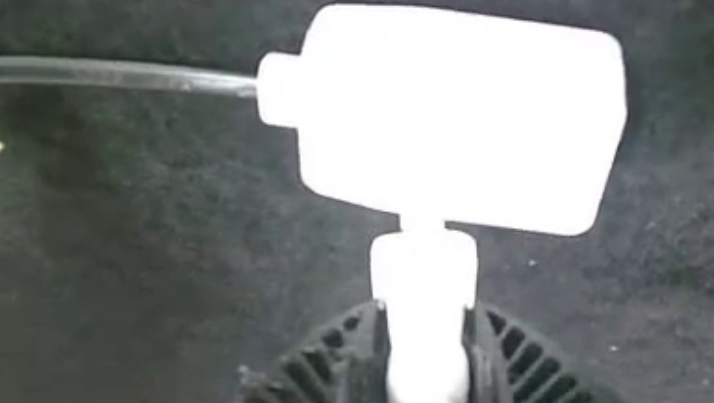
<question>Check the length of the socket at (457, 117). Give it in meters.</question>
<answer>Approximately 0.058m</answer>
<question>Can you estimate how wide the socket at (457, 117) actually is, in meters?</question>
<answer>Approximately 0.032m</answer>
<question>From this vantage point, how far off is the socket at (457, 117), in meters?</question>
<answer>Approximately 0.127m</answer>
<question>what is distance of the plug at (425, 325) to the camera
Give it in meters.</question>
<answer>Approximately 0.128m</answer>
